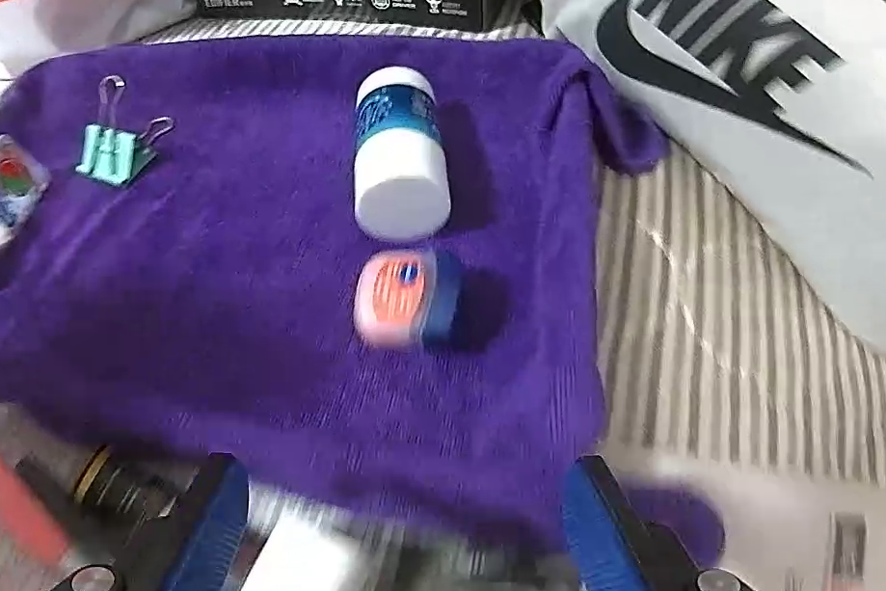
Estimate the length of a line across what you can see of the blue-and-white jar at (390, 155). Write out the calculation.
Actual size ≈ 3.5 cm
Edge pixels: (354, 155), (444, 155)
Size in pixels = 444 − 354 = 90 px
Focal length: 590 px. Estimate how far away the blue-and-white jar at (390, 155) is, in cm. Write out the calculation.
Depth = focal length × actual size ÷ size in pixels = 590 × 3.5 ÷ 90 = 22.9 cm
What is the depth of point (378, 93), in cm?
23.9
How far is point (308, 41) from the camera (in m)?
0.275
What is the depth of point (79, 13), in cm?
32.7
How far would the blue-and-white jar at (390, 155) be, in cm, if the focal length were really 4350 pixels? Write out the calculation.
Depth = focal length × actual size ÷ size in pixels = 4350 × 3.5 ÷ 90 = 169.2 cm
